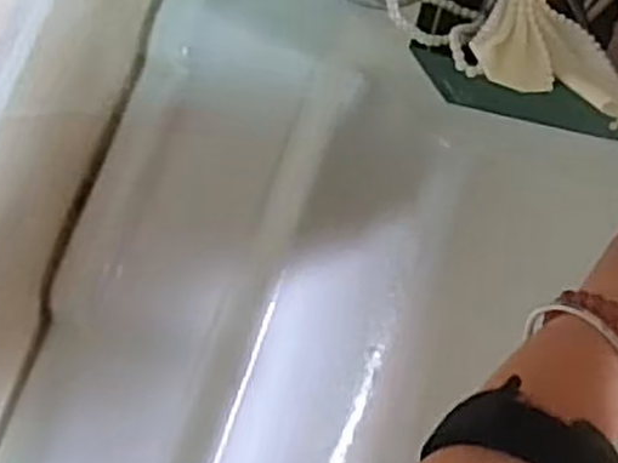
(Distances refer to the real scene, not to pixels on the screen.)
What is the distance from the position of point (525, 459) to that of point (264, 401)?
20.1cm

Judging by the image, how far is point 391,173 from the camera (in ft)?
1.672

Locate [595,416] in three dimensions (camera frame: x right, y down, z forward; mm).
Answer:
(106, 70, 328)

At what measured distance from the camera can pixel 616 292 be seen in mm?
360

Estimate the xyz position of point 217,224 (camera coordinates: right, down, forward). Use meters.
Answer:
(-0.040, -0.005, 0.480)

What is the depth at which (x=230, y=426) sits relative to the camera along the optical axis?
48.0 centimetres

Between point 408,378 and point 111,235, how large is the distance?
6.85 inches

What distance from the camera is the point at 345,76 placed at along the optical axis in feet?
1.589

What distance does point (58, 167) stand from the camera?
1.497 ft

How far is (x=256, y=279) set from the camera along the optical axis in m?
0.480

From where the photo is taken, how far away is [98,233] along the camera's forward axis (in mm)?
477

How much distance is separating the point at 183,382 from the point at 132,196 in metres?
0.093

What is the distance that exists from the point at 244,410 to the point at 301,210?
10.1 centimetres

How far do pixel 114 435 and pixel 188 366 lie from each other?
0.042 m

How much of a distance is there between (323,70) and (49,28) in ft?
0.426

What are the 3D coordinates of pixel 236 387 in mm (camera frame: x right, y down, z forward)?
(-29, 74, 479)

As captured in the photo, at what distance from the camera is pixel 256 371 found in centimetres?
48.2

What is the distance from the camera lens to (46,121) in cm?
43.7
